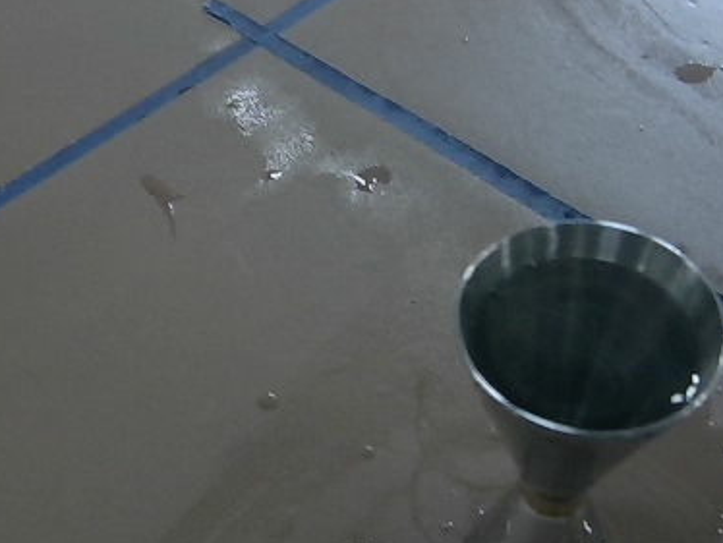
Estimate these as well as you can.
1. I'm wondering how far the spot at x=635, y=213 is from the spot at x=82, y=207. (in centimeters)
The spot at x=82, y=207 and the spot at x=635, y=213 are 20.9 centimeters apart.
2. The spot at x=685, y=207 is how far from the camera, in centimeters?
The camera is separated from the spot at x=685, y=207 by 32.5 centimeters.
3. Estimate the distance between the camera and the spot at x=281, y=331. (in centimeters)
In this image, the depth of the spot at x=281, y=331 is roughly 30.5 centimeters.
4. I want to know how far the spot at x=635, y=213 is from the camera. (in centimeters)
The depth of the spot at x=635, y=213 is 32.5 centimeters.
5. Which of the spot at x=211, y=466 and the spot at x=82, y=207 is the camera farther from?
Ranking the spot at x=211, y=466 and the spot at x=82, y=207 by depth, the farther comes out as the spot at x=82, y=207.
